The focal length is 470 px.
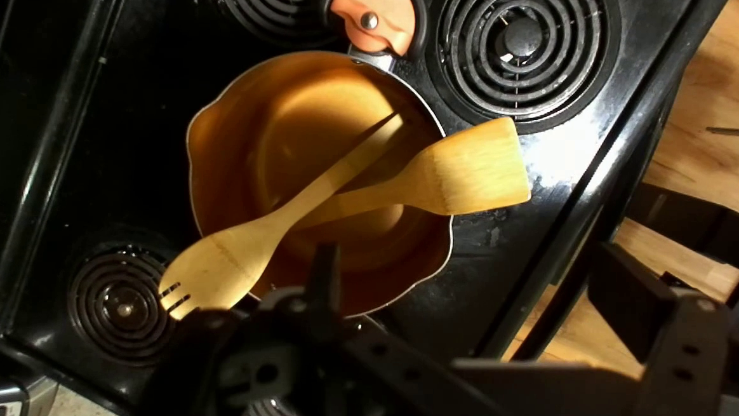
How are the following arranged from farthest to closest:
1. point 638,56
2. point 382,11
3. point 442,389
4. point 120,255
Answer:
point 120,255 > point 638,56 > point 382,11 > point 442,389

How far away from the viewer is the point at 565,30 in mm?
439

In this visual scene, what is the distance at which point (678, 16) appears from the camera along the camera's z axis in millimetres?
429

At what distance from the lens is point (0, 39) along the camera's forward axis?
17.04 inches

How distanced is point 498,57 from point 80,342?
0.601m

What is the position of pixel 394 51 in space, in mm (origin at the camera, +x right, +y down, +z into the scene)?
(18, -113, 334)

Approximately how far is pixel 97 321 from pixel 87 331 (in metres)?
0.024

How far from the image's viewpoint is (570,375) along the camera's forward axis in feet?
0.305

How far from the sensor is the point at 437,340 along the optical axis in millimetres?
523

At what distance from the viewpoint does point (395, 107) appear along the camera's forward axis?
466 millimetres

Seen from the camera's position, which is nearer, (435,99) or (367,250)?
(435,99)

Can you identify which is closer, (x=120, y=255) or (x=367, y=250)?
(x=367, y=250)

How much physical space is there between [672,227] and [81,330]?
908 millimetres

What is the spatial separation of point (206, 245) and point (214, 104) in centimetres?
11.6

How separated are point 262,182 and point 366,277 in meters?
0.159

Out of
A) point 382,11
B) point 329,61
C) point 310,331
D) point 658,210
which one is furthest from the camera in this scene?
point 658,210

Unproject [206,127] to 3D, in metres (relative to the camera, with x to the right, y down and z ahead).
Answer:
(-0.138, -0.068, 0.396)

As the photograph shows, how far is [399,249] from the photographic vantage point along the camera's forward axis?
1.630 ft

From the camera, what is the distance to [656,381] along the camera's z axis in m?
0.081

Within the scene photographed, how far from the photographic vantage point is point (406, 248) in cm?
49.0

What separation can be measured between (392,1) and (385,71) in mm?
51

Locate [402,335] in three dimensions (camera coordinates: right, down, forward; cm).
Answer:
(3.7, 14.4, 52.8)
